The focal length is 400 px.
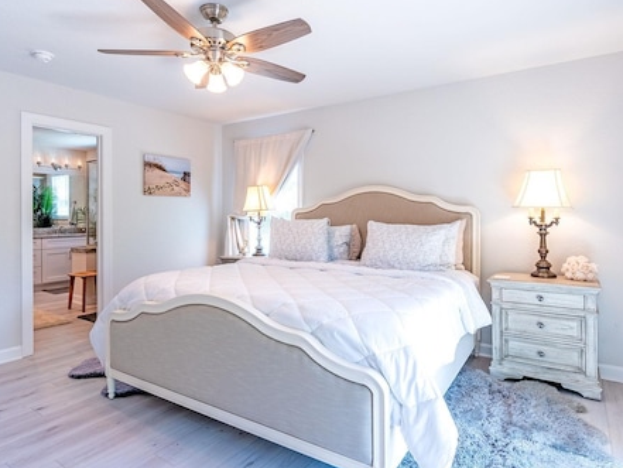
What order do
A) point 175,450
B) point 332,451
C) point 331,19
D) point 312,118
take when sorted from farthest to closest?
point 312,118 → point 331,19 → point 175,450 → point 332,451

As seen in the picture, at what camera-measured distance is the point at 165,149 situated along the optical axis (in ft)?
14.2

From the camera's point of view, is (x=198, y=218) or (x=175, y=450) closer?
(x=175, y=450)

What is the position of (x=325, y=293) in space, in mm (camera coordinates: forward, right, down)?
(2146, 73, 321)

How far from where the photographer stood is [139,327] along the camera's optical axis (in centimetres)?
232

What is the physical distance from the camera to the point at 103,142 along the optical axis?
378 centimetres

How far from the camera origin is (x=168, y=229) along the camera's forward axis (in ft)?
14.4

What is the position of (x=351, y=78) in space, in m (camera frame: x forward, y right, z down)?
(3.30, 0.32, -1.28)

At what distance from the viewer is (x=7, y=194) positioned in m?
3.13

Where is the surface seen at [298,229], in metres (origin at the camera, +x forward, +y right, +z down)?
(3.59, -0.12, -0.04)

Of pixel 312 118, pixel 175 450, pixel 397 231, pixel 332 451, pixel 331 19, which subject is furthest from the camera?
pixel 312 118

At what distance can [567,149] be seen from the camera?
118 inches

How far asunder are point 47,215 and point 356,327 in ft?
22.8

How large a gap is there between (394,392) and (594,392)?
1.81 meters

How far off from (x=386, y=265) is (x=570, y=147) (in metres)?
1.59

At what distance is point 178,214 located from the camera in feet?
14.7

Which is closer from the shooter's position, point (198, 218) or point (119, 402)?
point (119, 402)

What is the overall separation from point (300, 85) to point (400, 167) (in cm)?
116

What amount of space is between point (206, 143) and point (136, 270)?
5.67 feet

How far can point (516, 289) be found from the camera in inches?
109

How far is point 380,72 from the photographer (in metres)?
3.17

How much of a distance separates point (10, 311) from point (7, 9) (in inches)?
88.5

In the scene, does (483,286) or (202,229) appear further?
(202,229)
